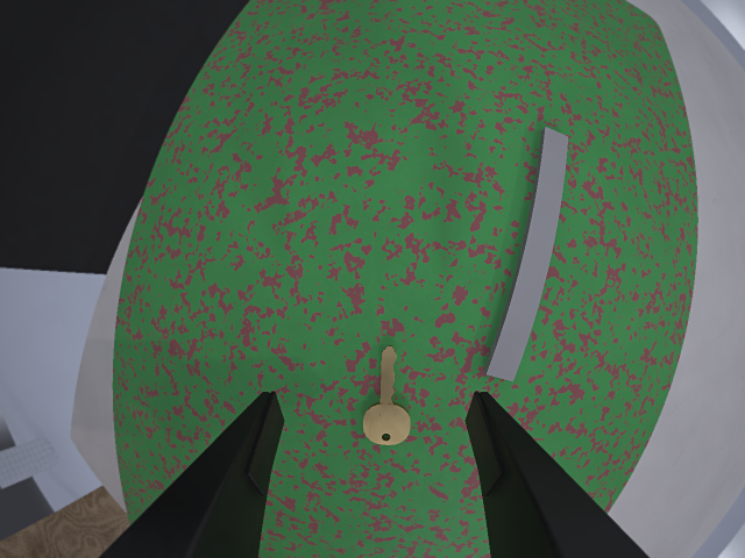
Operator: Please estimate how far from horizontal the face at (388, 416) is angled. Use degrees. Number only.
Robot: 0
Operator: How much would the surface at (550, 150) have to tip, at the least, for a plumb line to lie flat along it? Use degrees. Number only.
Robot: 90
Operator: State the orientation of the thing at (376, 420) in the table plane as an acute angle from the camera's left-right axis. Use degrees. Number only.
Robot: 89
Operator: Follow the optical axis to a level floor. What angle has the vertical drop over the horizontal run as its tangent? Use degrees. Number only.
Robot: 83
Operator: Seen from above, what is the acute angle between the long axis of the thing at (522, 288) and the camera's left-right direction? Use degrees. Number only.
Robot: 72
